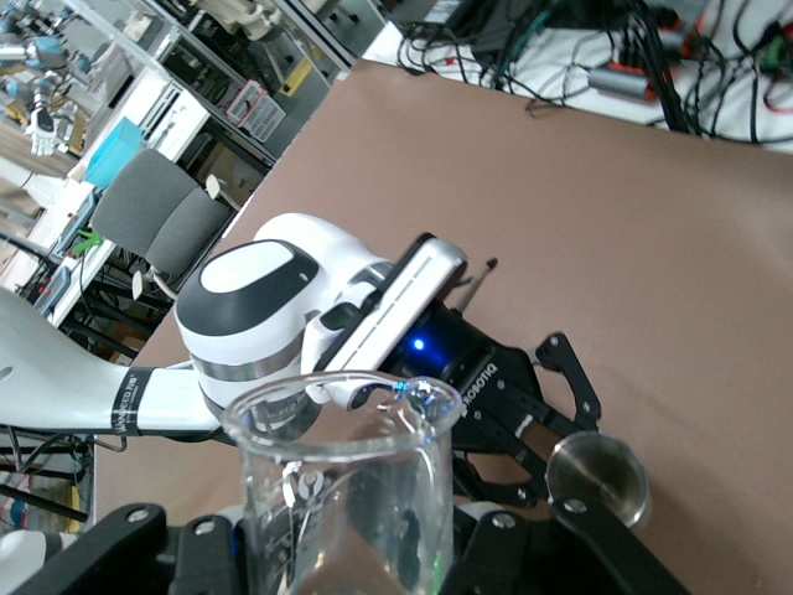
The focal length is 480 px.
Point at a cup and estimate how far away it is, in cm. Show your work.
Location: (348, 486)
Opposite edges: (243, 483), (451, 483)
Span in the image = 451 - 243 = 208 px
Actual span ≈ 4.6 cm
Distance = focal length · actual span / span in the image = 480 · 4.6 / 208 = 10.6 cm
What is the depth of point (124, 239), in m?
2.023
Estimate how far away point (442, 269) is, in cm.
28.0
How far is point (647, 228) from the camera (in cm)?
52.1
